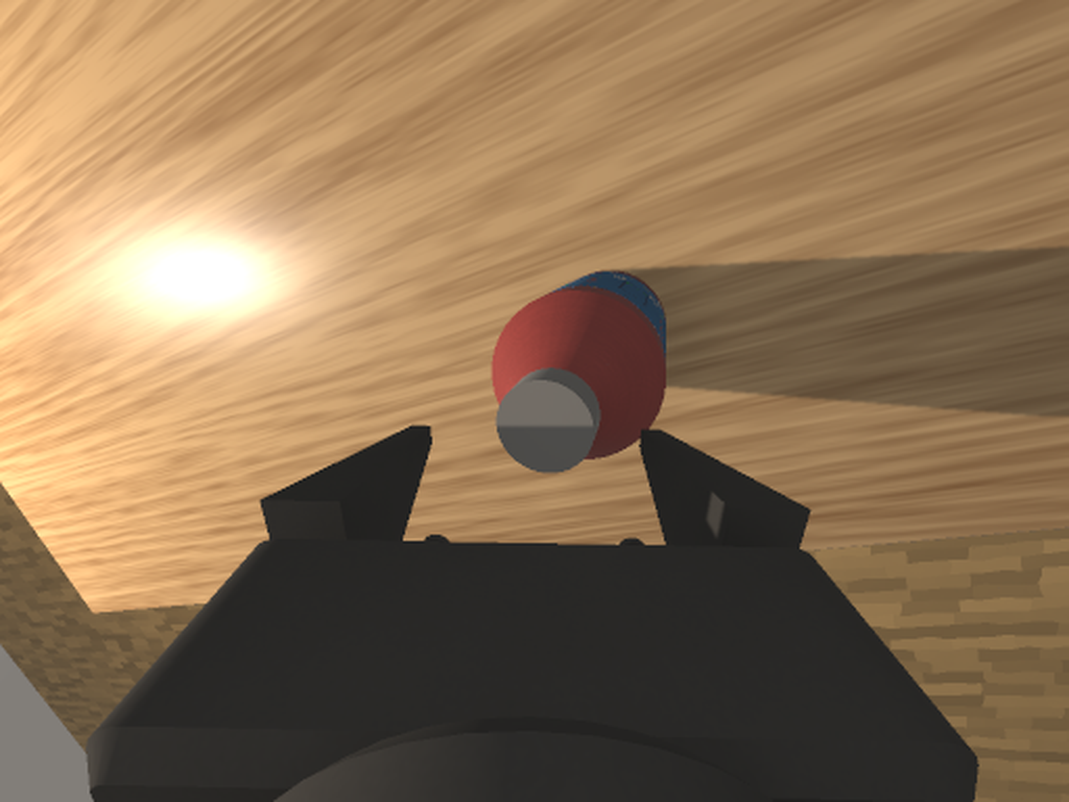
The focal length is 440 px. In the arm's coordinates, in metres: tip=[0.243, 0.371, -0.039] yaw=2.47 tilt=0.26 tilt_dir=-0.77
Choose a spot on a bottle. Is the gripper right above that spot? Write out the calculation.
Bottle: at (591, 351)
Where the gripper would land: (565, 390)
Offset right in the picture ≈ 0.015 m
Offset up in the picture ≈ 0.027 m
Picture right, in the arm's axes = (cos(yaw), sin(yaw)) = (cos(2.47), sin(2.47)) = (-0.783, 0.622)
Picture up, in the arm's axes = (-sin(yaw), cos(yaw)) = (-0.622, -0.783)
Move = offset right × picture right + offset up × picture up = 0.015 × (-0.783, 0.622) + 0.027 × (-0.622, -0.783) = (-0.029, -0.012) m
New position = tip + move = (0.243, 0.371) + (-0.029, -0.012) = (0.214, 0.359) m
Length of the move = √((-0.029)² + (-0.012)²) = 0.031 m
Lined up (within 0.02 m)? 0.031 ≥ 0.02, so no
